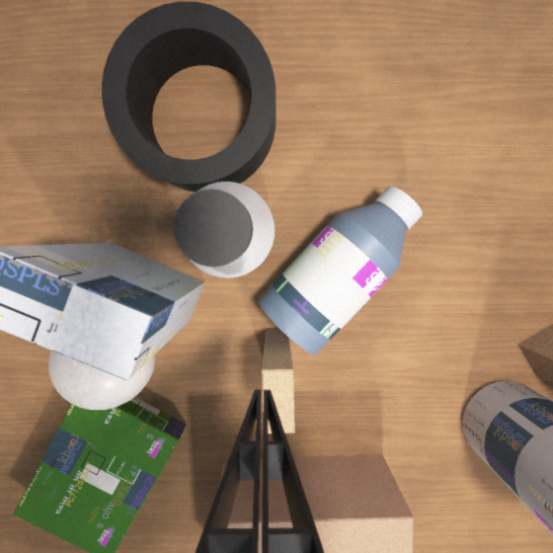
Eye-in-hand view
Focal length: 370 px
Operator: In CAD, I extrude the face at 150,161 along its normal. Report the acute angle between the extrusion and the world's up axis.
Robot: 0 degrees
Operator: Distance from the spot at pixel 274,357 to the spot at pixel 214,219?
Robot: 103 mm
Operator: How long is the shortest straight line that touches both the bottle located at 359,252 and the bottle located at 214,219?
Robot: 17 mm
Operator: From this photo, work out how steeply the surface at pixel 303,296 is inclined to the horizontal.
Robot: 22 degrees
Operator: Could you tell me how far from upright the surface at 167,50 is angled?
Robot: 0 degrees
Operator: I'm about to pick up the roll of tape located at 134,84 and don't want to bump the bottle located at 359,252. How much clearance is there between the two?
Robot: 64 mm
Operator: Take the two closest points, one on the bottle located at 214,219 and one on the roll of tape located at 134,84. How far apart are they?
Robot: 10 mm
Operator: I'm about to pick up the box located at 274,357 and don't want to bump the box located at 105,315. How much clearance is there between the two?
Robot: 57 mm
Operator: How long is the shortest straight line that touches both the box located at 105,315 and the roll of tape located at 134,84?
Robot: 58 mm
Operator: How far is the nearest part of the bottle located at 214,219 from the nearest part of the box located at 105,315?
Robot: 24 mm
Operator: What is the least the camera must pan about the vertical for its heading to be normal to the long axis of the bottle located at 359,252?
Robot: 48 degrees
